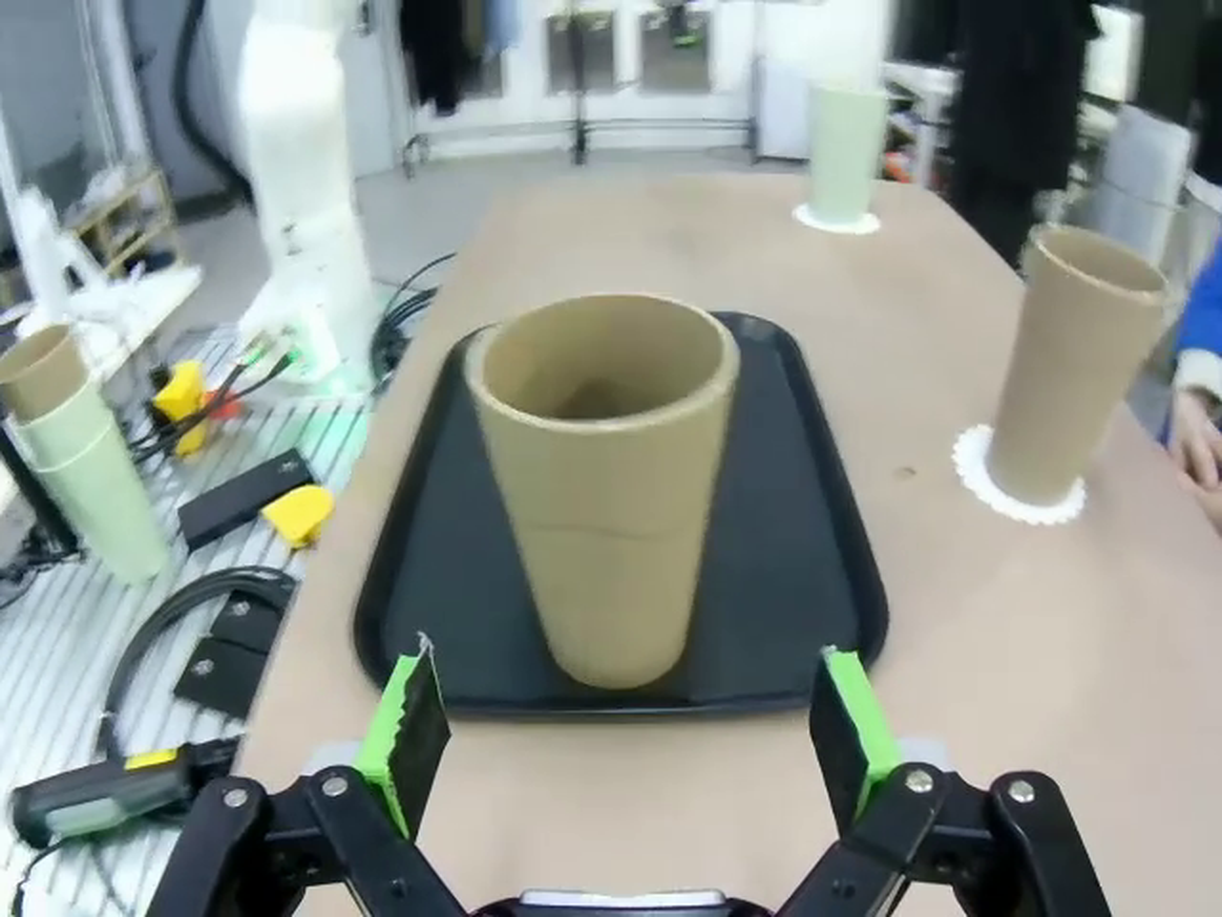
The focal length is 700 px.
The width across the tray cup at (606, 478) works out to 3.0 inches.
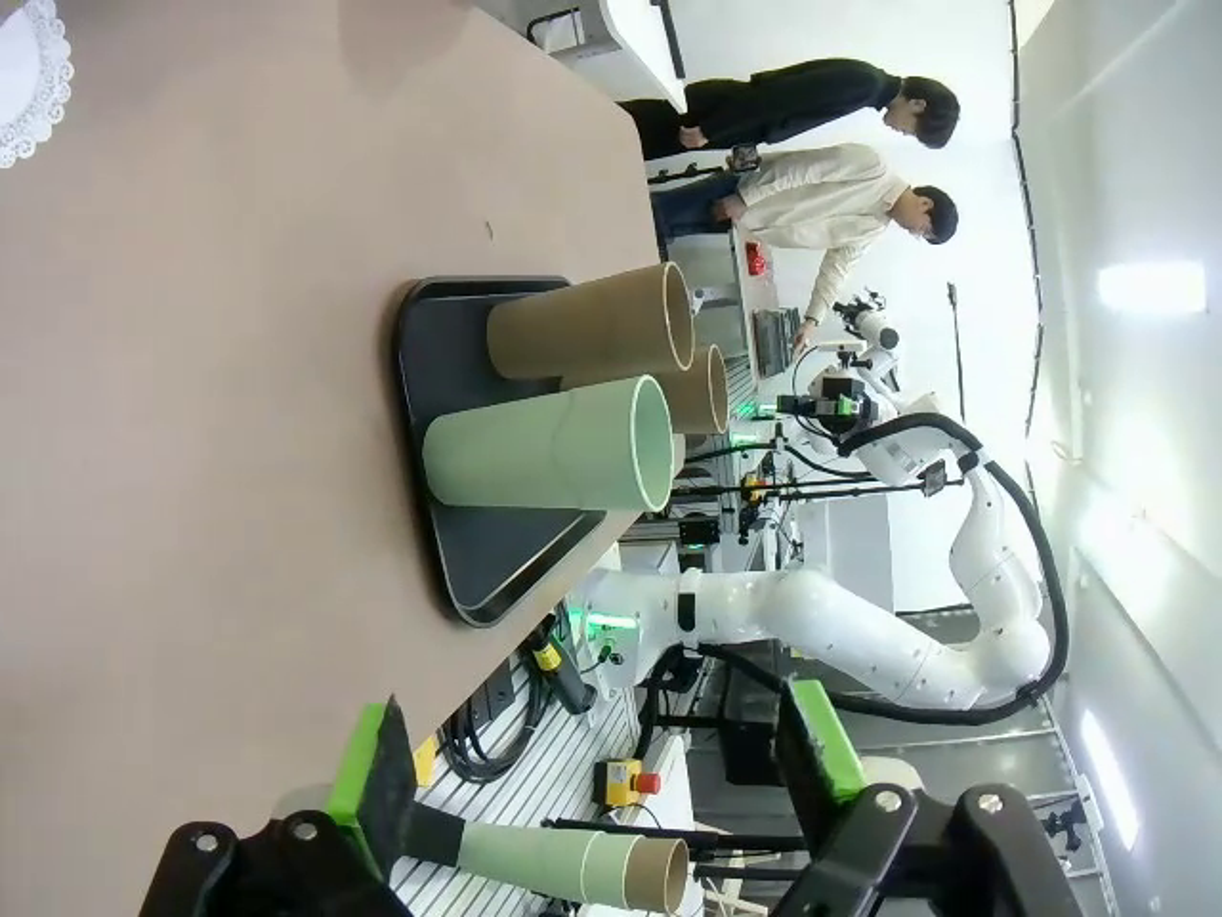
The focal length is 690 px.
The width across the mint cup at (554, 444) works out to 2.9 inches.
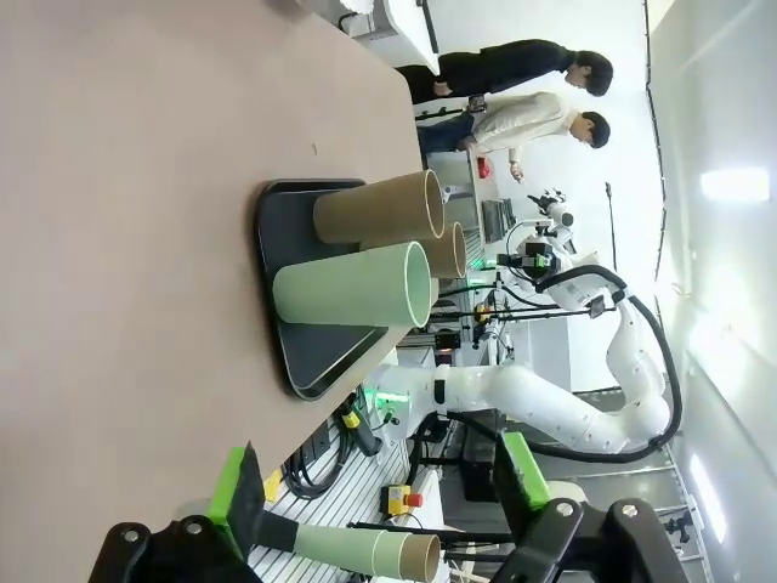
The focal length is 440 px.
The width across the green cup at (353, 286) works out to 2.8 inches.
